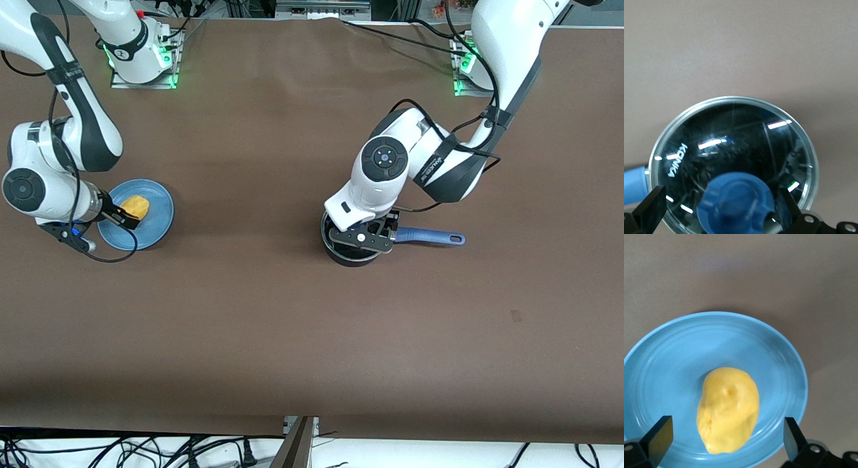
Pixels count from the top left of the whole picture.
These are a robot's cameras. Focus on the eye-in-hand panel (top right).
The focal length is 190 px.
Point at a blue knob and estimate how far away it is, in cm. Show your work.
Pixel: (735, 205)
Edges: (699, 202), (774, 202)
Size in the image = 774 − 699 = 75 px
Real size ≈ 5.9 cm
Depth = focal length × real size ÷ size in the image = 190 × 5.9 ÷ 75 = 14.9 cm
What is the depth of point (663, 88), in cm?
25.8
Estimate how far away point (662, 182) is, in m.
0.185
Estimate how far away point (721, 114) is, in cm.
17.6
